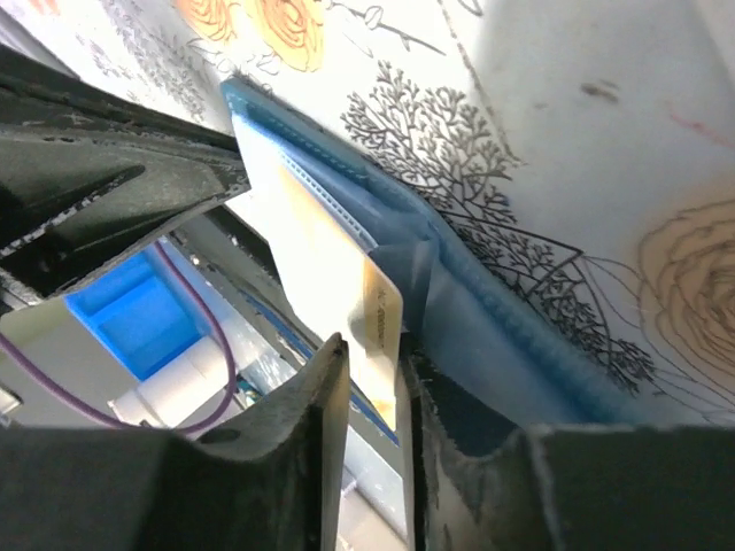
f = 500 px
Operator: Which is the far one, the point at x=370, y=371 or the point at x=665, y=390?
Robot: the point at x=370, y=371
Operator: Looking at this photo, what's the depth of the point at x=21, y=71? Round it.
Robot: 14 centimeters
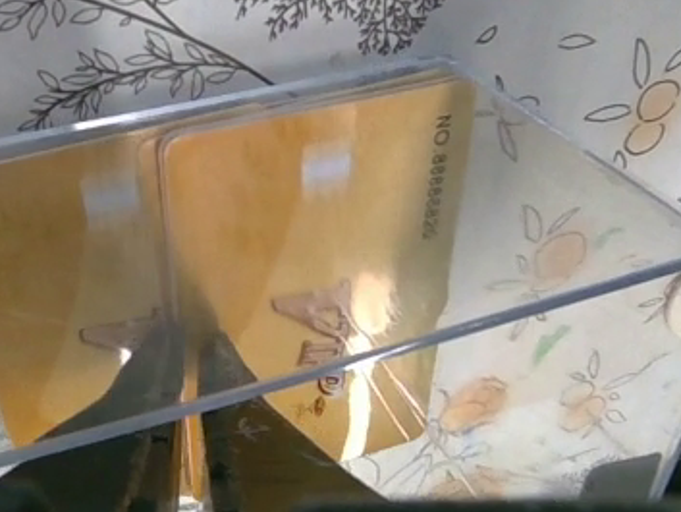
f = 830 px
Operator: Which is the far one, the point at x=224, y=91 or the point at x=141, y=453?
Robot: the point at x=224, y=91
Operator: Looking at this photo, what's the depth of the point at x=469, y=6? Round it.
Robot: 14 centimeters
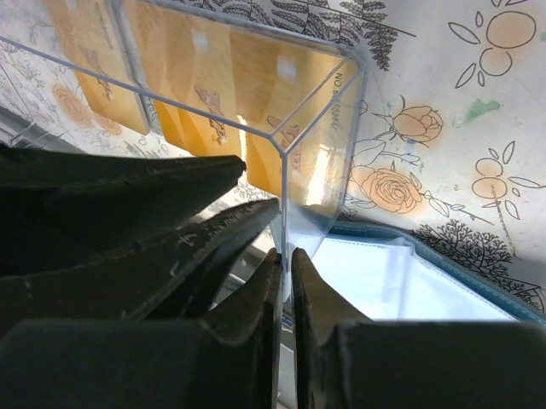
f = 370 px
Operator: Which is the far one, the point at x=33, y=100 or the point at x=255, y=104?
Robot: the point at x=33, y=100
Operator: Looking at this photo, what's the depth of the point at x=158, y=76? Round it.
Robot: 20 centimeters
